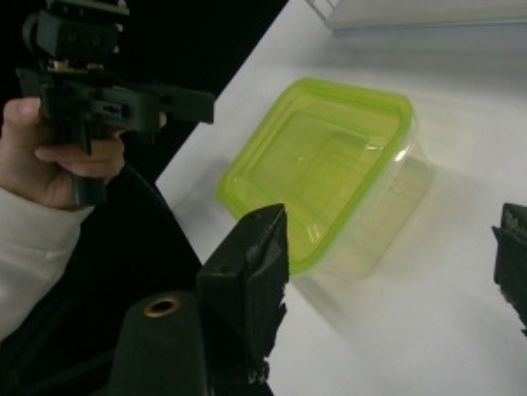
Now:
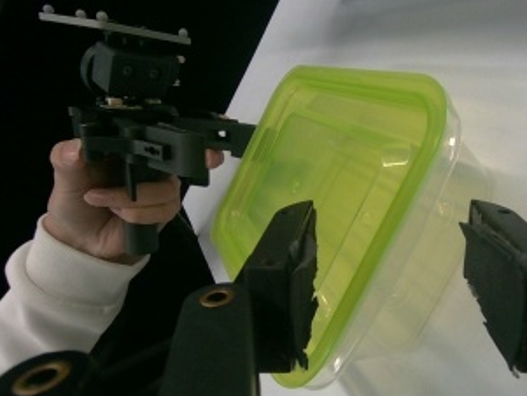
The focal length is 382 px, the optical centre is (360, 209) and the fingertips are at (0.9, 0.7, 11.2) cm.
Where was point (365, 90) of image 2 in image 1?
[357, 99]
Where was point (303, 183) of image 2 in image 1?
[297, 161]
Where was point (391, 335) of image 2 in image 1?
[352, 268]
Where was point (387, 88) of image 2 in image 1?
[375, 98]
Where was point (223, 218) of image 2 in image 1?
[227, 181]
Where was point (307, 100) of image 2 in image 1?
[308, 102]
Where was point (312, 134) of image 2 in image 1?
[309, 127]
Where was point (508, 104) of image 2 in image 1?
[448, 124]
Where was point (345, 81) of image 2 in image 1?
[344, 92]
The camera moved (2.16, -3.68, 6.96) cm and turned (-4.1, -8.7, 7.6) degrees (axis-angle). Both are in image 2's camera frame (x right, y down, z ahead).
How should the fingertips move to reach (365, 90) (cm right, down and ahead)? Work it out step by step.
In image 1: (357, 99)
Lens distortion: small
Without the rotation = (357, 99) rotated by (4.1, 8.7, -7.6) degrees = (399, 65)
Disparity in x = 399 - 365 = 34 px
Pixels from centre = 399 - 360 = 39 px
Depth = (focal length * move right - pixels from centre * move ahead) / disparity = (382 * 2.16 - 39 * 6.96) / 34 = (825.12 - 271.44) / 34 = 553.68 / 34 = 16.3 cm
Right of the camera = (x - centre x) * depth / focal length = (365 - 360) * 16.3 / 382 = 0.2 cm
Down from the camera = (y - centre y) * depth / focal length = (90 - 209) * 16.3 / 382 = -5.1 cm
Offset = (right, down, depth) - fingertips = (0.2, -5.1, 16.3) - (0.9, 0.7, 11.2) = (-0.7, -5.8, 5.1) cm
Between the fingers? no
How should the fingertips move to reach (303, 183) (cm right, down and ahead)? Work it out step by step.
In image 1: (297, 161)
Lens distortion: small
Without the rotation = (297, 161) rotated by (4.1, 8.7, -7.6) degrees = (348, 139)
Disparity in x = 348 - 303 = 45 px
Pixels from centre = 348 - 360 = -12 px
Depth = (focal length * move right - pixels from centre * move ahead) / disparity = (382 * 2.16 - (-12) * 6.96) / 45 = (825.12 - (-83.52)) / 45 = 908.64 / 45 = 20.2 cm
Right of the camera = (x - centre x) * depth / focal length = (303 - 360) * 20.2 / 382 = -3.0 cm
Down from the camera = (y - centre y) * depth / focal length = (183 - 209) * 20.2 / 382 = -1.4 cm
Offset = (right, down, depth) - fingertips = (-3.0, -1.4, 20.2) - (0.9, 0.7, 11.2) = (-3.9, -2.1, 9.0) cm
Between the fingers? no
